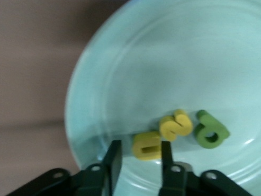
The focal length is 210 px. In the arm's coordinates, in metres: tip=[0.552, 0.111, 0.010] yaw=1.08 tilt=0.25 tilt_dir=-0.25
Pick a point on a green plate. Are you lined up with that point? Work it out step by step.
Green plate: at (239, 30)
Going straight down, the gripper lands at: (142, 151)
Offset right in the image ≈ 0.071 m
Offset up in the image ≈ 0.095 m
Image right, in the arm's axes = (cos(yaw), sin(yaw)) = (cos(1.08), sin(1.08)) = (0.471, 0.882)
Image up, in the arm's axes = (-sin(yaw), cos(yaw)) = (-0.882, 0.471)
Move = offset right · image right + offset up · image up = 0.071 · (0.471, 0.882) + 0.095 · (-0.882, 0.471) = (-0.050, 0.107) m
New position = tip + move = (0.552, 0.111) + (-0.050, 0.107) = (0.502, 0.218) m
Distance to move = √((-0.050)² + 0.107²) = 0.118 m
Lined up (within 0.02 m)? 0.118 ≥ 0.02, so no
